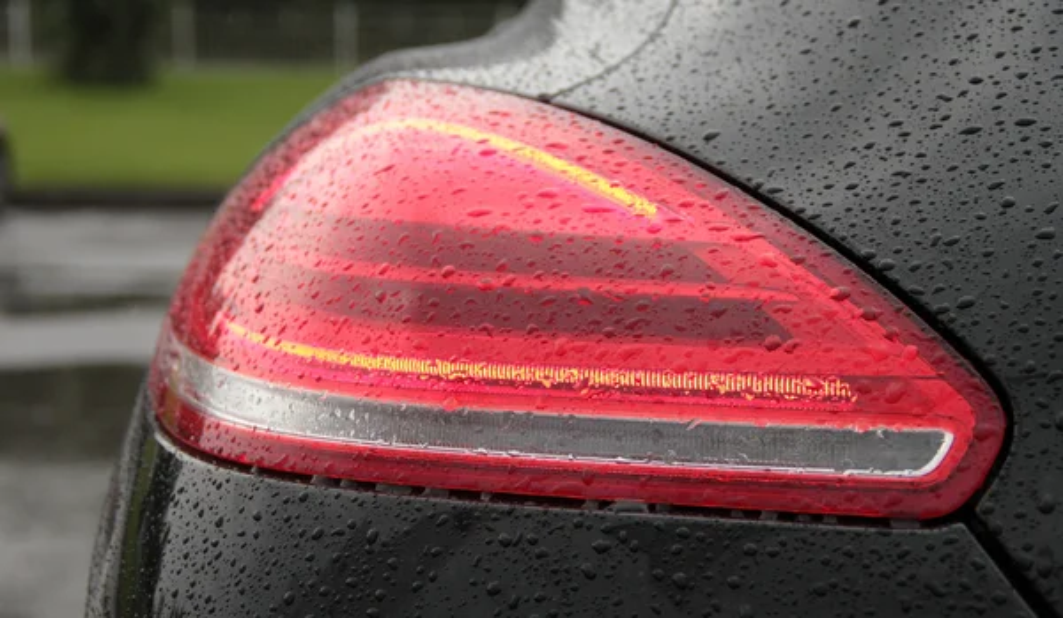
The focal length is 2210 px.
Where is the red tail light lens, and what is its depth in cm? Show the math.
Pixel: (550, 323)
Edges: (195, 259), (996, 408)
Span in pixels = sqrt((996 - 195)^2 + (408 - 259)^2) = 815 px
Real span: about 43.0 cm
Distance from the camera = focal length * real span / span in pixels = 2210 * 43.0 / 815 = 116.6 cm
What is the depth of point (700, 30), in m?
1.203
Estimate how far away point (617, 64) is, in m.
1.203
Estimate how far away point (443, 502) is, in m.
1.159
